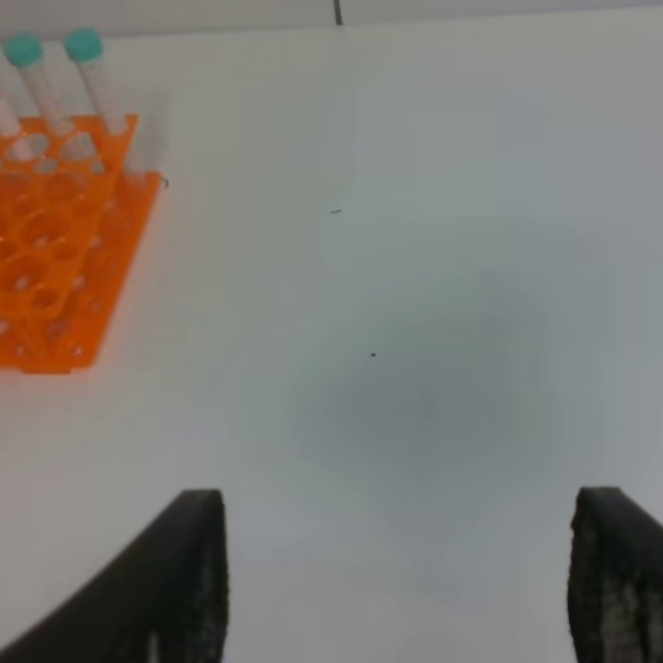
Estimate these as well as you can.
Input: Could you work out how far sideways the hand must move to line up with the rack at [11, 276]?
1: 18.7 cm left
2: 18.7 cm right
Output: 1
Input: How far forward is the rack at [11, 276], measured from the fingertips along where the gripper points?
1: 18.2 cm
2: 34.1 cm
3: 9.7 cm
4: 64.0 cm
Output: 2
